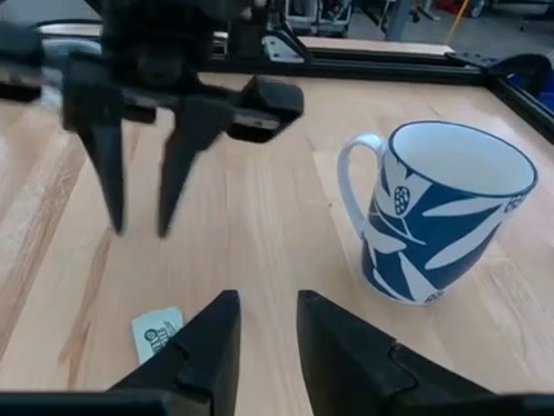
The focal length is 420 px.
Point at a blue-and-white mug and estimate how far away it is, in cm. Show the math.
Pixel: (457, 176)
Edges: (361, 267), (469, 127)
Size in the image = √((469 − 361)² + (267 − 127)²) = 177 px
Physical size ≈ 11.7 cm
Distance from the camera = focal length × physical size / size in the image = 420 × 11.7 / 177 = 27.8 cm
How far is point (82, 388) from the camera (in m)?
0.23
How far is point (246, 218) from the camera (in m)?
0.35
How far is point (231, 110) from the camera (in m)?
0.24
